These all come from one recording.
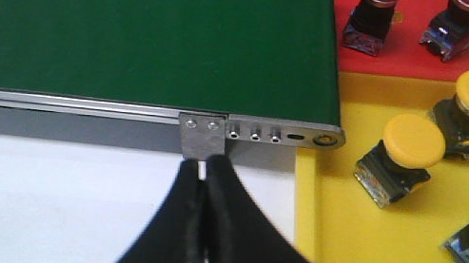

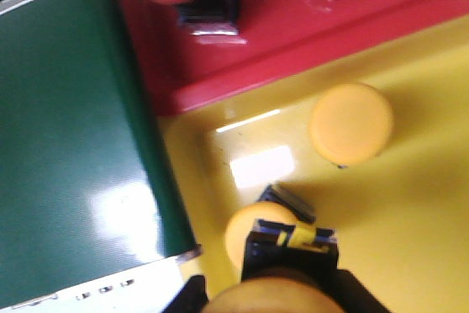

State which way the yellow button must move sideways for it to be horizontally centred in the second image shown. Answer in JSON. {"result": "left"}
